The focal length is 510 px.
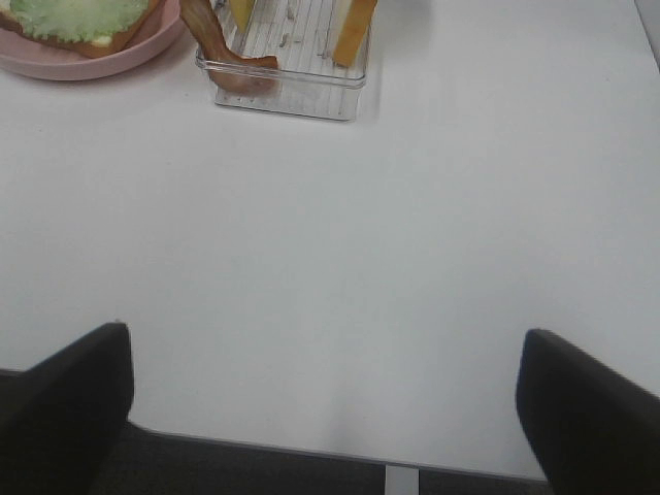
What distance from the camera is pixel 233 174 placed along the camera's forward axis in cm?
39.7

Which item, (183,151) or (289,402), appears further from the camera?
(183,151)

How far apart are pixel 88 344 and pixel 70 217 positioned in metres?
0.303

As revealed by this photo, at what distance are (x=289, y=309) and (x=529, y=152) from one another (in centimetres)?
24.0

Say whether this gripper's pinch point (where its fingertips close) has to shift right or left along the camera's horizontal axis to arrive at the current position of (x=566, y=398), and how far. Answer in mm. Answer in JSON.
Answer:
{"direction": "right", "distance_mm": 46}

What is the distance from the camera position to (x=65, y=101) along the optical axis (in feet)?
1.396

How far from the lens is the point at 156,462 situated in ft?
0.965

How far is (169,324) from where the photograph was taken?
333 millimetres

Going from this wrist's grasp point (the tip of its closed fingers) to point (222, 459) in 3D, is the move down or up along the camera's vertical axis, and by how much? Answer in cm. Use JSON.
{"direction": "down", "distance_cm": 10.1}

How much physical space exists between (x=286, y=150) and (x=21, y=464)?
351mm

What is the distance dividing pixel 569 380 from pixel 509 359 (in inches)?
9.87

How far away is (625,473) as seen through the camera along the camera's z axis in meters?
0.084

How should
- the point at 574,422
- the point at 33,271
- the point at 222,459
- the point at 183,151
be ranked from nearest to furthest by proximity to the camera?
the point at 574,422 < the point at 222,459 < the point at 33,271 < the point at 183,151

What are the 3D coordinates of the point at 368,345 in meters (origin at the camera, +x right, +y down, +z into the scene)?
(0.025, 0.076, 0.333)

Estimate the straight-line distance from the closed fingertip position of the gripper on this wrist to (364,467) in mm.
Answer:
211

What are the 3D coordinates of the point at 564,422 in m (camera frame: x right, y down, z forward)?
(0.046, 0.038, 0.102)

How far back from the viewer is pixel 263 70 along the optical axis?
0.393m

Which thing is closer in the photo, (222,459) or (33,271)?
(222,459)

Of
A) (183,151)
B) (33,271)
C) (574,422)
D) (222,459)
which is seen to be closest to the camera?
(574,422)

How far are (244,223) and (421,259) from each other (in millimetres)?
130

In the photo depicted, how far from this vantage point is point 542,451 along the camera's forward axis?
11.1 centimetres

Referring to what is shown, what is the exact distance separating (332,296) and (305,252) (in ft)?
0.127

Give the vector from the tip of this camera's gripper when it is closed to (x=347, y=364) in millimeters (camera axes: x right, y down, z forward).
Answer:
(10, 55, 206)

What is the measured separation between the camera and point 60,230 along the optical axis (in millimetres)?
364

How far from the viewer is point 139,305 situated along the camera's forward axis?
0.338m

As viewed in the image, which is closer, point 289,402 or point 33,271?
point 289,402

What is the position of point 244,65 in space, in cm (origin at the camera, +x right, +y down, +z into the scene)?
(-6.5, -12.5, 39.6)
